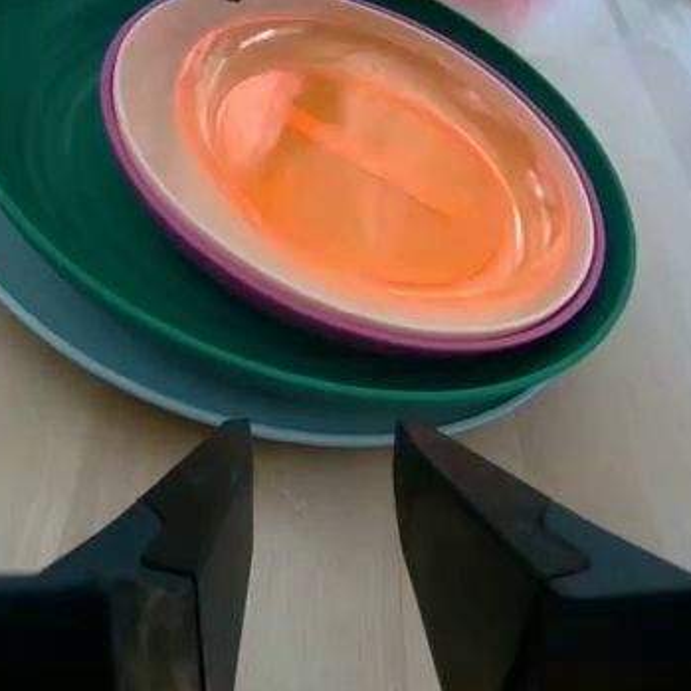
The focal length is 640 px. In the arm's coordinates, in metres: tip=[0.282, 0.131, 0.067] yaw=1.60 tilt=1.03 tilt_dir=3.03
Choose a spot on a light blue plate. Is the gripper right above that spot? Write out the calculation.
Light blue plate: at (109, 349)
Going straight down, the gripper lands at: (241, 591)
Offset right in the image ≈ -0.041 m
Offset up in the image ≈ 0.052 m
Image right, in the arm's axes = (cos(yaw), sin(yaw)) = (cos(1.60), sin(1.60)) = (-0.029, 1.000)
Image up, in the arm's axes = (-sin(yaw), cos(yaw)) = (-1.000, -0.029)
Move = offset right × image right + offset up × image up = -0.041 × (-0.029, 1.000) + 0.052 × (-1.000, -0.029) = (-0.051, -0.043) m
Target = tip + move = (0.282, 0.131) + (-0.051, -0.043) = (0.231, 0.088) m
Distance to move = √((-0.051)² + (-0.043)²) = 0.067 m
Lined up (within 0.02 m)? 0.067 ≥ 0.02, so no
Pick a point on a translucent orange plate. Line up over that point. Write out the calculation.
Translucent orange plate: at (365, 181)
Going straight down, the gripper lands at: (241, 591)
Offset right in the image ≈ 0.038 m
Offset up in the image ≈ 0.141 m
Image right, in the arm's axes = (cos(yaw), sin(yaw)) = (cos(1.60), sin(1.60)) = (-0.029, 1.000)
Image up, in the arm's axes = (-sin(yaw), cos(yaw)) = (-1.000, -0.029)
Move = offset right × image right + offset up × image up = 0.038 × (-0.029, 1.000) + 0.141 × (-1.000, -0.029) = (-0.142, 0.034) m
Target = tip + move = (0.282, 0.131) + (-0.142, 0.034) = (0.140, 0.165) m
Distance to move = √((-0.142)² + 0.034²) = 0.146 m
Already lined up (within 0.02 m)? 0.146 ≥ 0.02, so no
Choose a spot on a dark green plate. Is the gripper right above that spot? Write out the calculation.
Dark green plate: at (34, 38)
Going straight down, the gripper lands at: (241, 591)
Offset right in the image ≈ -0.086 m
Offset up in the image ≈ 0.175 m
Image right, in the arm's axes = (cos(yaw), sin(yaw)) = (cos(1.60), sin(1.60)) = (-0.029, 1.000)
Image up, in the arm's axes = (-sin(yaw), cos(yaw)) = (-1.000, -0.029)
Move = offset right × image right + offset up × image up = -0.086 × (-0.029, 1.000) + 0.175 × (-1.000, -0.029) = (-0.173, -0.091) m
Target = tip + move = (0.282, 0.131) + (-0.173, -0.091) = (0.109, 0.040) m
Distance to move = √((-0.173)² + (-0.091)²) = 0.195 m
Lined up (within 0.02 m)? 0.195 ≥ 0.02, so no
